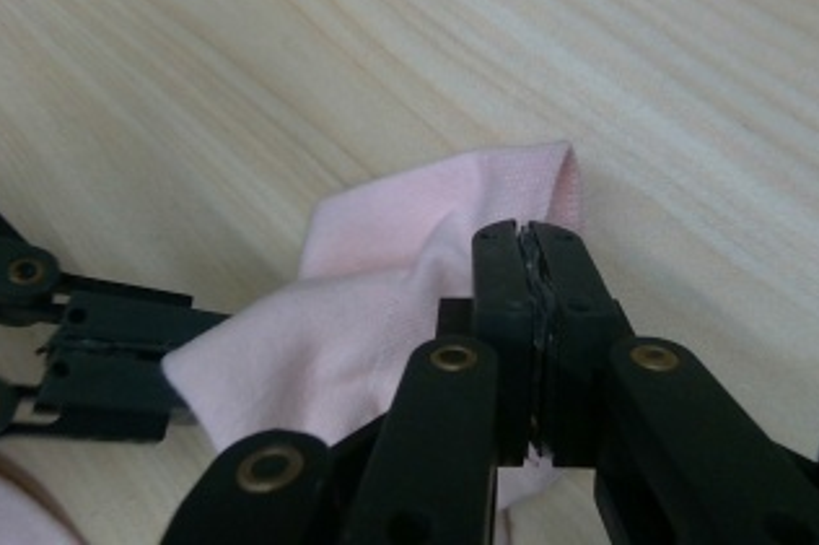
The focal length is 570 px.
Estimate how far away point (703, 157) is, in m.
0.131
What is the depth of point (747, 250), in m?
0.125
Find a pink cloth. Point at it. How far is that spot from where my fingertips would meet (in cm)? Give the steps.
Where the fingertips would meet: pixel (517, 266), depth ≈ 11.2 cm
Pink cloth: pixel (296, 369), depth ≈ 9.3 cm
Forward = object depth − fingertip depth = 9.3 − 11.2 = -1.9 cm
Right of the fingertips ≈ -3.8 cm
Down from the fingertips ≈ 1.6 cm
Total distance = √(forward² + right² + down²) = √((-1.9)² + (-3.8)² + 1.6²) = 4.5 cm
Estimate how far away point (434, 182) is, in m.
0.114
